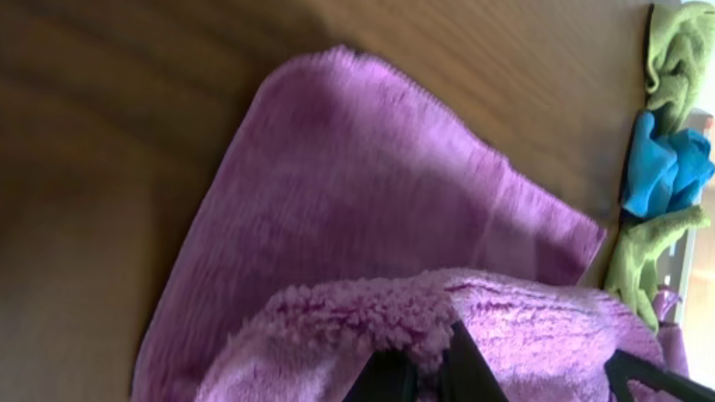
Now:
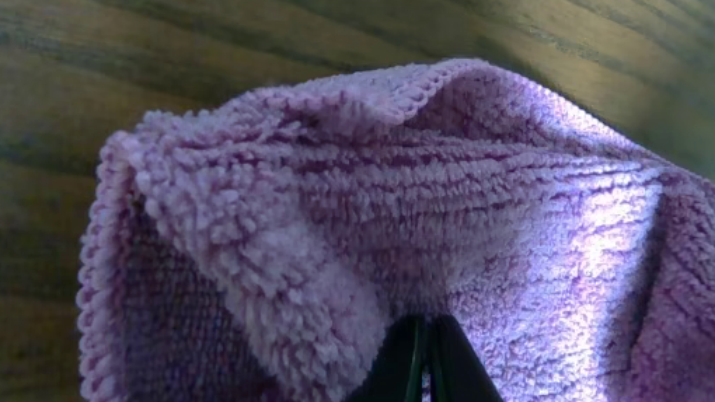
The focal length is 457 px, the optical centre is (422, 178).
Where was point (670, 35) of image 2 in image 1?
[478, 67]
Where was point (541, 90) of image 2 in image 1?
[412, 83]
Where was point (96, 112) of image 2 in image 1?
[201, 56]
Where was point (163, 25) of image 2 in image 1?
[236, 17]
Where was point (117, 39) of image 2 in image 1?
[215, 20]
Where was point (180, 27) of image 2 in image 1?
[243, 19]
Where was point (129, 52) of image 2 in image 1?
[220, 28]
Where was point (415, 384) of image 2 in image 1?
on the gripper
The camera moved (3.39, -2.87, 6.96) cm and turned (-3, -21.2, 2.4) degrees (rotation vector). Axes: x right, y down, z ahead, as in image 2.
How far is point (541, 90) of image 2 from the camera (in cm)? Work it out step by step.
In image 1: (412, 83)
Lens distortion: small
Without the rotation = (412, 83) rotated by (3, 21.2, -2.4) degrees = (584, 48)
Shift in x = 584 - 541 = 43 px
Pixels from centre = 584 - 422 = 162 px
Depth = (focal length × move right - pixels from centre × move ahead) / shift = (457 × 3.39 - 162 × 6.96) / 43 = (1549.23 - 1127.52) / 43 = 421.71 / 43 = 9.8 cm
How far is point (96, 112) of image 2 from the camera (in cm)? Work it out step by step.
In image 1: (201, 56)
Lens distortion: small
Without the rotation = (201, 56) rotated by (3, 21.2, -2.4) degrees = (379, 49)
Shift in x = 379 - 96 = 283 px
Pixels from centre = 379 - 422 = -43 px
Depth = (focal length × move right - pixels from centre × move ahead) / shift = (457 × 3.39 - (-43) × 6.96) / 283 = (1549.23 - (-299.28)) / 283 = 1848.51 / 283 = 6.5 cm
